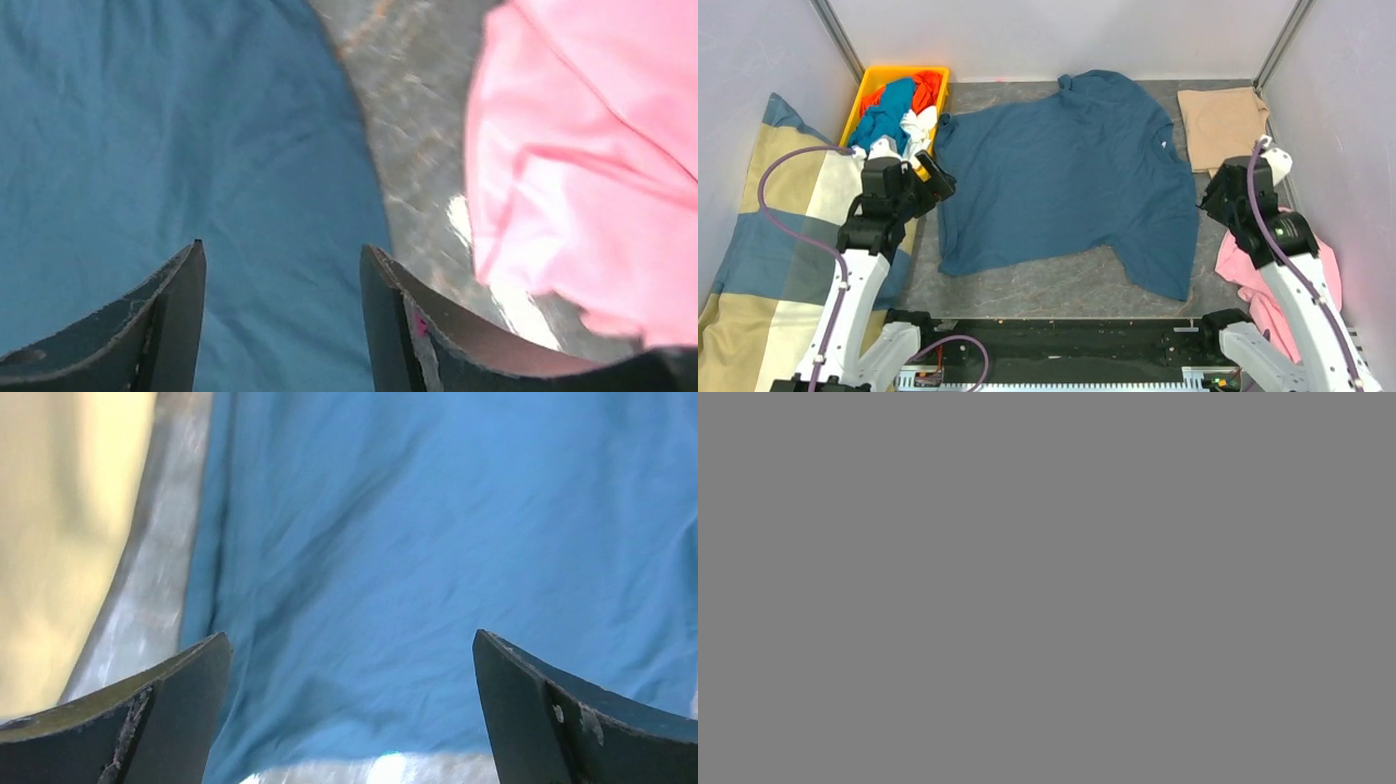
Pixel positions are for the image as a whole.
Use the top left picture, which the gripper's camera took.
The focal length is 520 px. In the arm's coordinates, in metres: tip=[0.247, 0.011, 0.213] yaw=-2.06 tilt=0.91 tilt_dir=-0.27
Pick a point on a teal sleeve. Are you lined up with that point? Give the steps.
Teal sleeve: pixel (284, 335)
Spot straight below the gripper: (364, 220)
Gap right in the picture ≈ -0.056 m
Gap up in the picture ≈ -0.082 m
Picture right, in the arm's axes = (cos(yaw), sin(yaw)) = (cos(-2.06), sin(-2.06)) = (-0.470, -0.883)
Picture up, in the arm's axes = (-sin(yaw), cos(yaw)) = (0.883, -0.470)
Move = gap right × picture right + gap up × picture up = -0.056 × (-0.470, -0.883) + (-0.082) × (0.883, -0.470) = (-0.046, 0.088) m
Target = tip + move = (0.247, 0.011) + (-0.046, 0.088) = (0.201, 0.099) m
Distance to move = √((-0.046)² + 0.088²) = 0.099 m
Lined up (within 0.02 m)? 0.099 ≥ 0.02, so no
